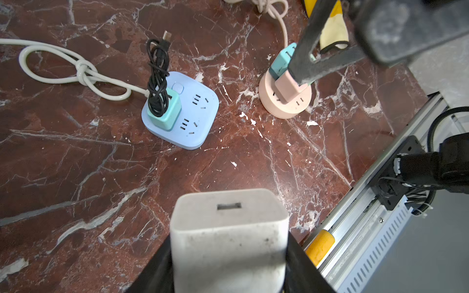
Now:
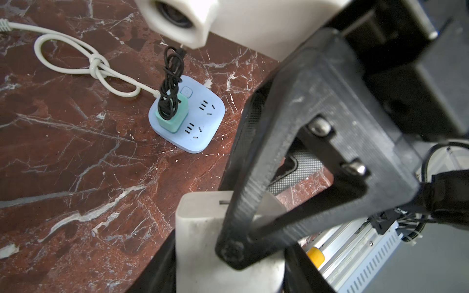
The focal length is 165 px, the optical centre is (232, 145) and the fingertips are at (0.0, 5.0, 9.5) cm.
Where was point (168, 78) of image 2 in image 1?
[155, 73]
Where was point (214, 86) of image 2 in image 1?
[205, 79]
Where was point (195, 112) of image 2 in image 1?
[188, 108]
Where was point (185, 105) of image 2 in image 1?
[177, 100]
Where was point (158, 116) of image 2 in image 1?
[150, 114]
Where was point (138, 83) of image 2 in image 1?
[128, 85]
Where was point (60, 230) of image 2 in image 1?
[67, 240]
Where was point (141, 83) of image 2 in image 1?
[131, 84]
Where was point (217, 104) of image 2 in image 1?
[210, 97]
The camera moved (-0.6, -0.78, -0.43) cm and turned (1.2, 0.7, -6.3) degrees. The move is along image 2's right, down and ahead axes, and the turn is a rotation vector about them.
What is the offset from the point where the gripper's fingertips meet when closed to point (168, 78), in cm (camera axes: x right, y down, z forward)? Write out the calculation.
In image 1: (155, 73)
Lens distortion: small
Corrected for the turn = (155, 73) rotated by (-1.2, -0.7, 6.3) degrees = (161, 69)
Shift in y = 69 - 78 = -9 px, too small to triangulate
Depth ≈ 17.0 cm
Right of the camera ≈ -6.6 cm
Down from the camera ≈ -6.5 cm
From the fingertips = (right, down, depth) - fingertips = (-6.6, -6.5, 17.0) - (0.0, 5.0, 9.5) = (-6.6, -11.5, 7.5) cm
If I closed now, would that point be between the fingertips? no
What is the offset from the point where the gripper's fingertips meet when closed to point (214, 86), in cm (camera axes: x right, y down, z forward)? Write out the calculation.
In image 1: (205, 79)
Lens distortion: small
Corrected for the turn = (205, 79) rotated by (-1.2, -0.7, 6.3) degrees = (210, 80)
Shift in y = 80 - 86 = -6 px, too small to triangulate
Depth ≈ 30.6 cm
Right of the camera ≈ -3.5 cm
Down from the camera ≈ -10.3 cm
From the fingertips = (right, down, depth) - fingertips = (-3.5, -10.3, 30.6) - (0.0, 5.0, 9.5) = (-3.5, -15.3, 21.1) cm
If I closed now, would that point be between the fingertips? no
